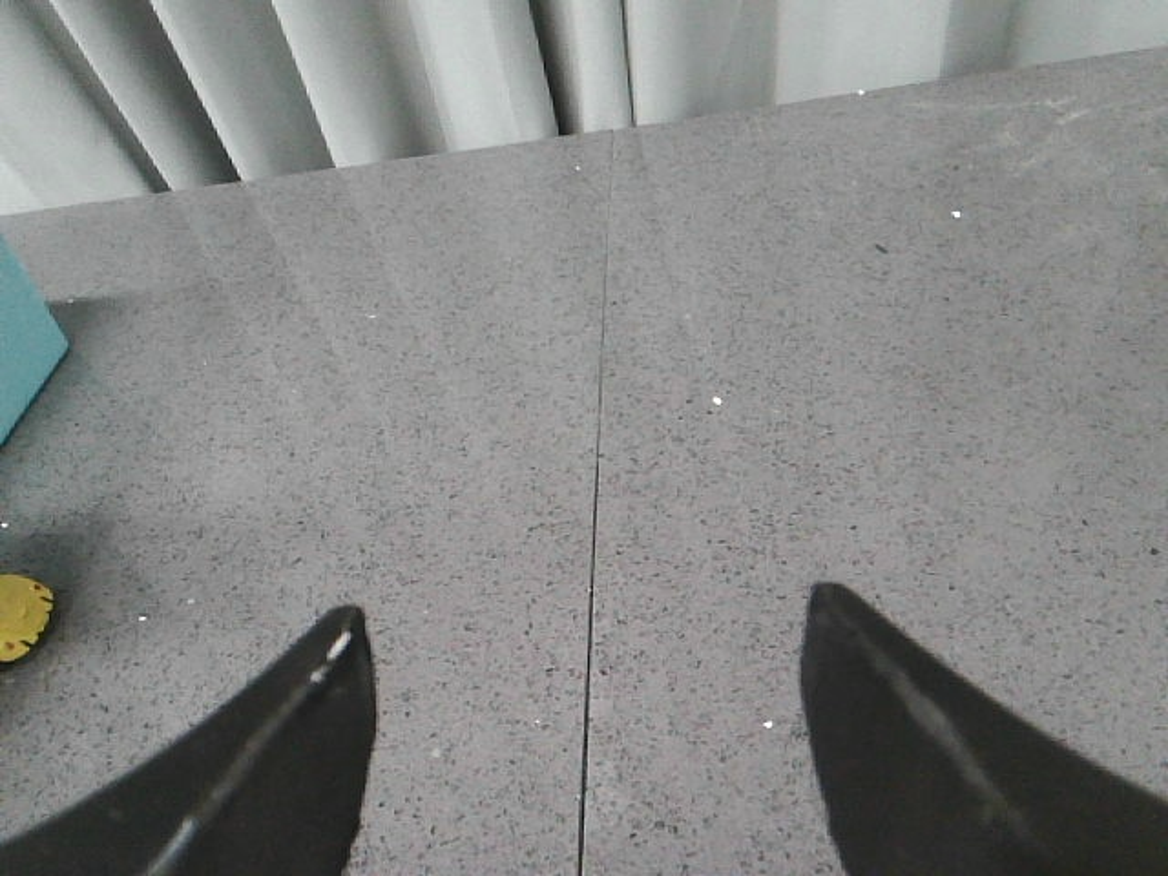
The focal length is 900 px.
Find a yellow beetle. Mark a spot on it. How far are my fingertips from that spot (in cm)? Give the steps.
Where the fingertips would meet: at (601, 663), depth ≈ 11.7 cm
Yellow beetle: at (26, 601), depth ≈ 43.2 cm
Ahead = object depth - fingertip depth = 43.2 - 11.7 = 31.5 cm
Right of the fingertips ≈ -26.6 cm
Down from the fingertips ≈ 5.6 cm
Total distance = sqrt(ahead^2 + right^2 + down^2) = sqrt(31.5^2 + (-26.6)^2 + 5.6^2) = 41.6 cm
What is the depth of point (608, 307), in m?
0.547
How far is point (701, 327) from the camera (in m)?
0.519
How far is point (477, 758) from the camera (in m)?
0.365
